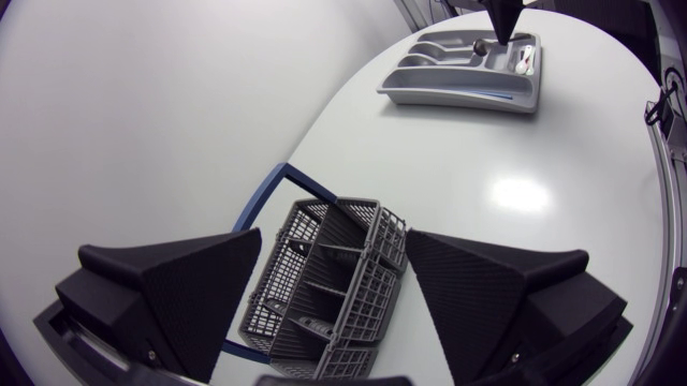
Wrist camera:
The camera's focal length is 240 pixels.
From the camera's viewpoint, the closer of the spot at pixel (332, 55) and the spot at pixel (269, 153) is the spot at pixel (269, 153).
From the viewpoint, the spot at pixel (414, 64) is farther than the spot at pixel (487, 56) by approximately 17.4 cm.
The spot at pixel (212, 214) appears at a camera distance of 59.7 cm.
